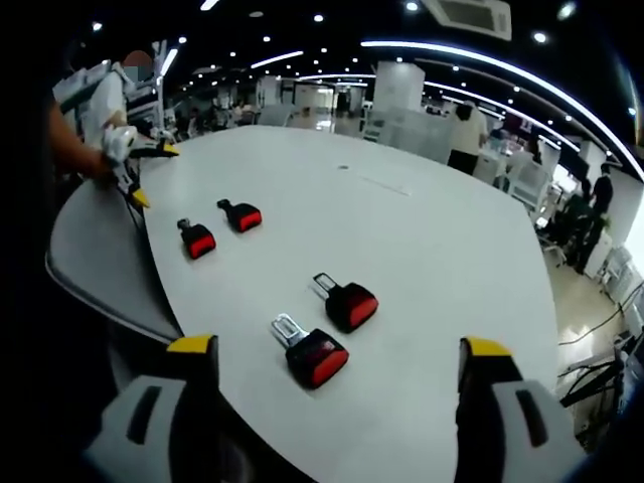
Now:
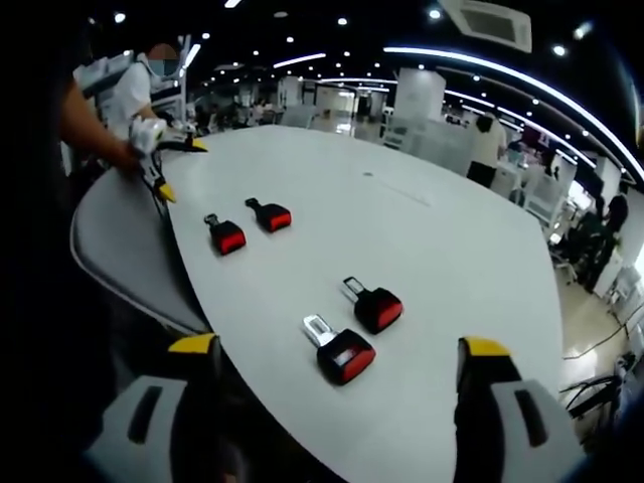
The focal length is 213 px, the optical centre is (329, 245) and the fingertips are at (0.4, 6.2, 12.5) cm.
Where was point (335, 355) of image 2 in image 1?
[305, 357]
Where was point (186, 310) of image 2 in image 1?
[159, 318]
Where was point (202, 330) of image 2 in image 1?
[175, 337]
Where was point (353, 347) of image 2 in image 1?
[324, 348]
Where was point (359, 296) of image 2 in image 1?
[330, 292]
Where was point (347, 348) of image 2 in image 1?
[318, 349]
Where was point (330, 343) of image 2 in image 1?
[299, 344]
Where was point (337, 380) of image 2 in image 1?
[309, 384]
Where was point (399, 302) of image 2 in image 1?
[373, 297]
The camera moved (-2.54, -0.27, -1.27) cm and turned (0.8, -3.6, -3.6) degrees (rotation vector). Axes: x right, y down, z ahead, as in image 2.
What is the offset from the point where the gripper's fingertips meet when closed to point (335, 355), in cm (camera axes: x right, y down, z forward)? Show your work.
Match in image 1: (305, 357)
Lens distortion: too large to triangulate
Depth by eye ≈ 19.0 cm
Right of the camera ≈ 0.5 cm
Down from the camera ≈ 10.8 cm
Offset = (right, down, depth) - fingertips = (0.5, 10.8, 19.0) - (0.4, 6.2, 12.5) = (0.1, 4.6, 6.5) cm
Between the fingers? no
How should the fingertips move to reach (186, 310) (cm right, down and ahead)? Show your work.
Match in image 1: (159, 318)
Lens distortion: too large to triangulate
Depth by eye ≈ 22.2 cm
Right of the camera ≈ -18.6 cm
Down from the camera ≈ 8.4 cm
Offset = (right, down, depth) - fingertips = (-18.6, 8.4, 22.2) - (0.4, 6.2, 12.5) = (-19.0, 2.2, 9.7) cm
Between the fingers? no
